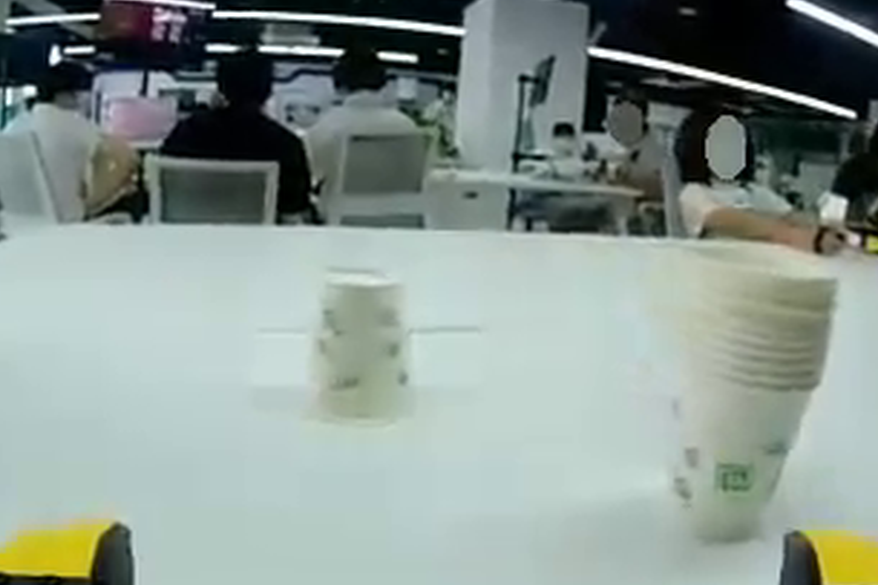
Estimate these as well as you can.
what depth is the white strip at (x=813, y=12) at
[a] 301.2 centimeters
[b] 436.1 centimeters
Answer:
b
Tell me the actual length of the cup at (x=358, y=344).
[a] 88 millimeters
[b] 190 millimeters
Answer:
a
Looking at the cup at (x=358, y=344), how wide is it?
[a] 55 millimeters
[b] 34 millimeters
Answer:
a
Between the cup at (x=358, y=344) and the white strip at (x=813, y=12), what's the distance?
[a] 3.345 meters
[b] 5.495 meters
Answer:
b
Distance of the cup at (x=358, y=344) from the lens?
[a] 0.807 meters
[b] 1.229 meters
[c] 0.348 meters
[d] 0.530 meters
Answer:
c
